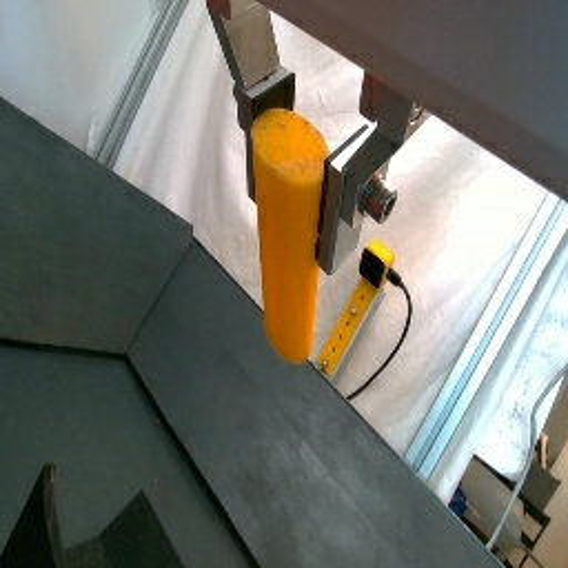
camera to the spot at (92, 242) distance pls It's roughly 472 millimetres from the lens.
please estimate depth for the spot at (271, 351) It's roughly 530 millimetres from the lens.
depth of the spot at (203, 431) Estimated at 449 millimetres.
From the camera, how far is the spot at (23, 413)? About 327 millimetres from the camera.
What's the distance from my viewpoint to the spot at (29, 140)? 414 millimetres or so.
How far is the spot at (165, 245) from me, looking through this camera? Looks like 598 millimetres.
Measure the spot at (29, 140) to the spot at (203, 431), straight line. Roughly 341 millimetres in a straight line.
